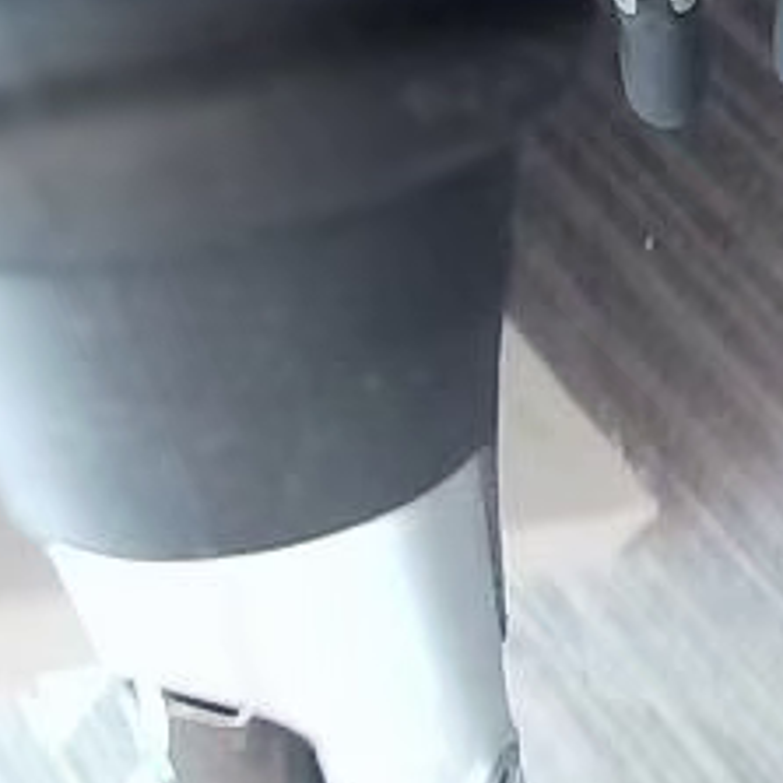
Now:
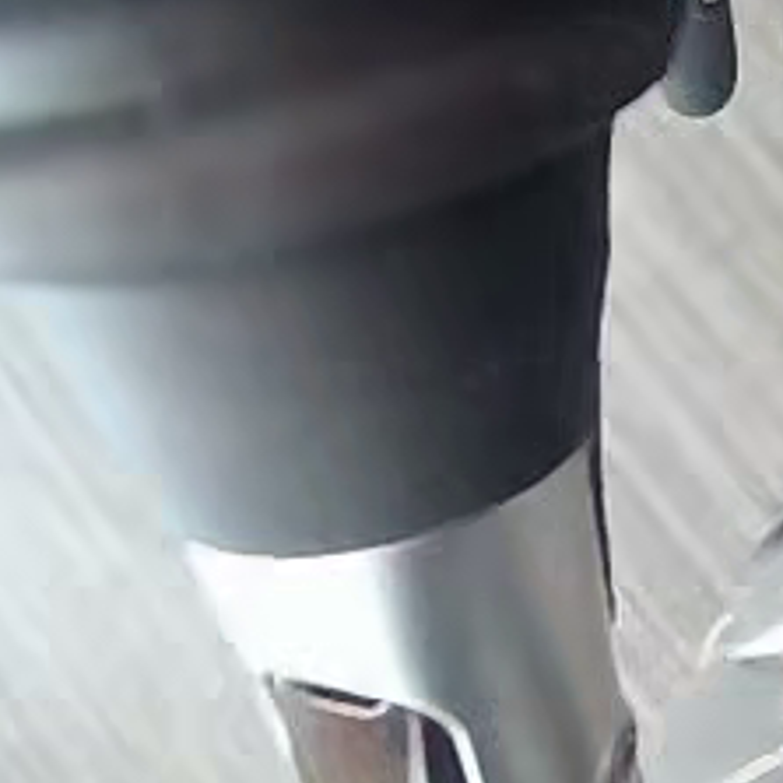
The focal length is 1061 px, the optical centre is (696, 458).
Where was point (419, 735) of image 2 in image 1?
on the gripper
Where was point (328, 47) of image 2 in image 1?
on the gripper
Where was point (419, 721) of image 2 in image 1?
on the gripper
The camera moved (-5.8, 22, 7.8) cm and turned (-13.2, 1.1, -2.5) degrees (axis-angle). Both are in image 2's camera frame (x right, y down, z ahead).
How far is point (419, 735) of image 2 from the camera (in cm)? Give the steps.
Match in image 1: it moves with the camera, so can't triangulate
Estimated depth ≈ 7.1 cm
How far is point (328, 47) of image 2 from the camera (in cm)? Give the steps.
Match in image 1: it moves with the camera, so can't triangulate
Estimated depth ≈ 5.1 cm
